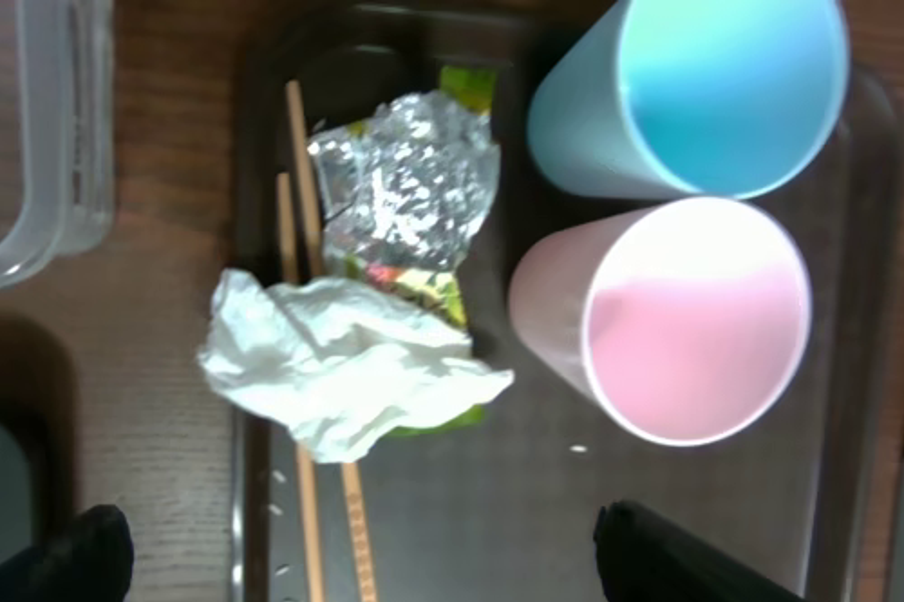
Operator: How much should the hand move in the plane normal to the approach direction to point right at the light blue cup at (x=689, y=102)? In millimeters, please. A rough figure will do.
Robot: Right by 123 mm / up by 51 mm.
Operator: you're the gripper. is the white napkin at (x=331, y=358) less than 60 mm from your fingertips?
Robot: No.
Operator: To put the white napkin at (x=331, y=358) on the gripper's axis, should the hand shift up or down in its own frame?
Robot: Down.
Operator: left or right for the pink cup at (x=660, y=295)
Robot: Right.
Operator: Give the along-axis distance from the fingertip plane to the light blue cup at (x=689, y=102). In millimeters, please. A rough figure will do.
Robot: 166 mm.
